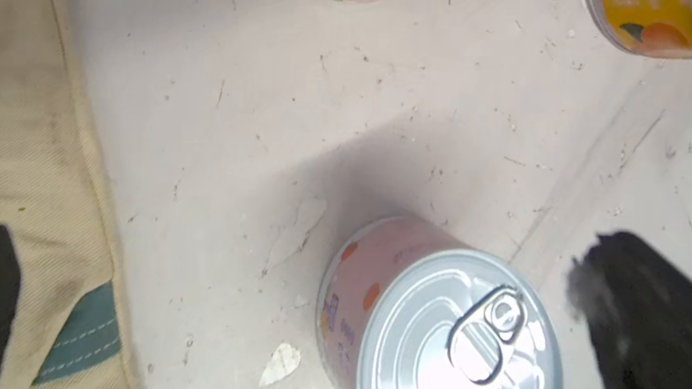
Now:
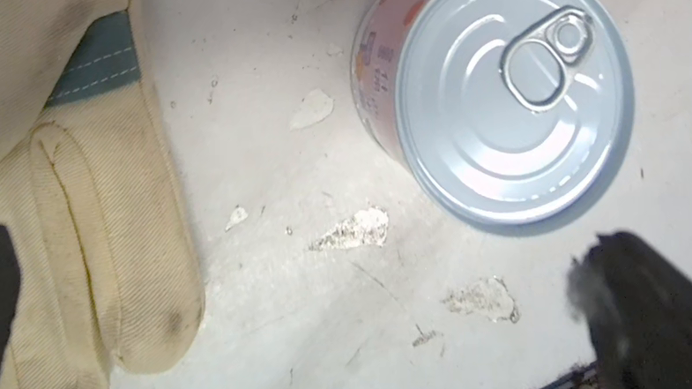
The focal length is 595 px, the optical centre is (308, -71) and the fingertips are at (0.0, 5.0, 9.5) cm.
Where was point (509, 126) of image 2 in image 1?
out of view
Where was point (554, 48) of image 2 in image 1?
[492, 327]
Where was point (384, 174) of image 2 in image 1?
out of view
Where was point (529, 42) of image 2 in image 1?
[471, 323]
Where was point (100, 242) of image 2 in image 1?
out of view
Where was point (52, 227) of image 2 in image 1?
out of view
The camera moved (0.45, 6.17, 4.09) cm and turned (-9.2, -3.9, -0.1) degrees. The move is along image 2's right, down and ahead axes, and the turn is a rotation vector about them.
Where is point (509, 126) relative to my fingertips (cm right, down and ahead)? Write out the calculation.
In image 1: out of view, so can't triangulate
Depth by eye: about 17.4 cm
Right of the camera: about 5.9 cm
Down from the camera: about 5.4 cm
From the fingertips = (right, down, depth) - fingertips = (5.9, 5.4, 17.4) - (0.0, 5.0, 9.5) = (5.9, 0.4, 7.9) cm
Between the fingers? no
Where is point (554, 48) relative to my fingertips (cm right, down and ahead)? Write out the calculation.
In image 1: (492, 327)
Lens distortion: small, but non-square pixels can throw off triangulation
Depth by eye: about 17.9 cm
Right of the camera: about 7.4 cm
Down from the camera: about 3.4 cm
From the fingertips = (right, down, depth) - fingertips = (7.4, 3.4, 17.9) - (0.0, 5.0, 9.5) = (7.4, -1.6, 8.4) cm
Between the fingers? no
